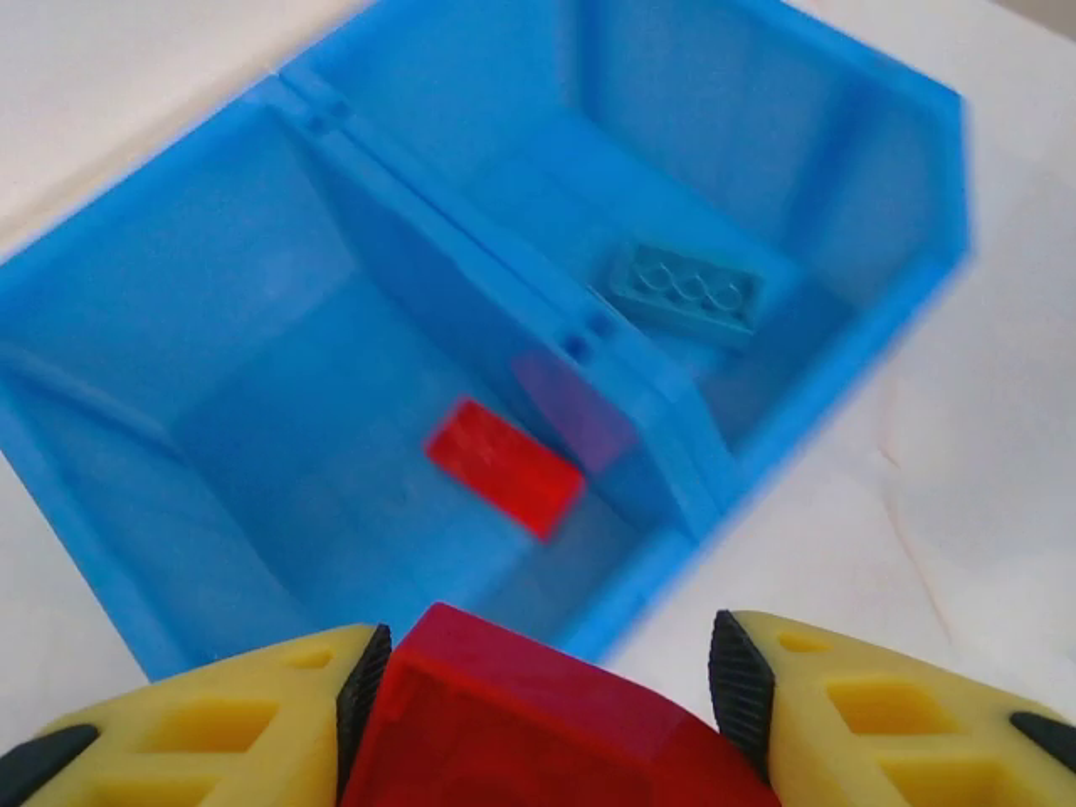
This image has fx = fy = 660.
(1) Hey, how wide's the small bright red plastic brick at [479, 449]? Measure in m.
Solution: 0.032
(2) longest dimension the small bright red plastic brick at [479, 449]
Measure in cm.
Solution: 6.5
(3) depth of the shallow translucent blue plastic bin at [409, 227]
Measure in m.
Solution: 0.228
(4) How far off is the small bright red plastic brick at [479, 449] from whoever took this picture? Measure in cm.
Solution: 28.3
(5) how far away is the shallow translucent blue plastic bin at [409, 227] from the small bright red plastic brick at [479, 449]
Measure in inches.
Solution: 3.9
